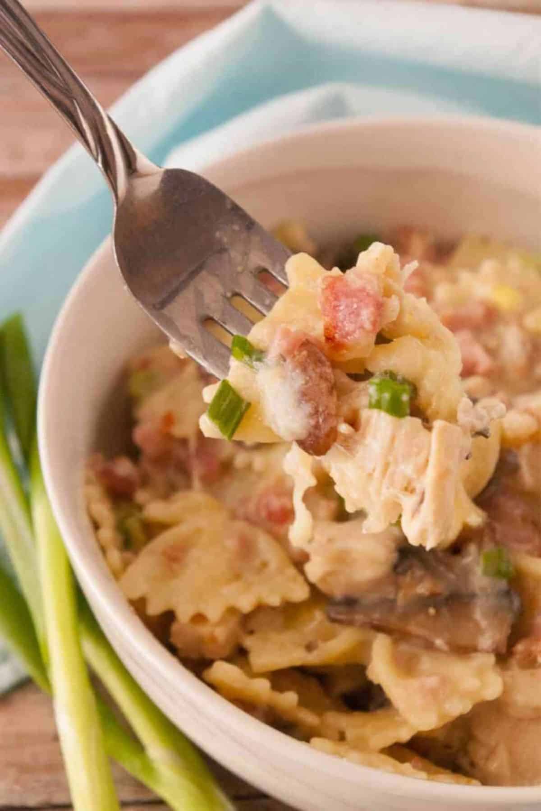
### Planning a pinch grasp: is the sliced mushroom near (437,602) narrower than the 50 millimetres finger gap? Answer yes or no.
yes

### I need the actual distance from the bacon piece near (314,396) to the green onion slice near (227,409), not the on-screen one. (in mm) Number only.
16

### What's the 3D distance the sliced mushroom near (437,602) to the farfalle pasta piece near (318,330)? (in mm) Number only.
68

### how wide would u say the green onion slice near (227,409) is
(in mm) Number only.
7

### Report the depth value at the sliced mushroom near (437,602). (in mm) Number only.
291

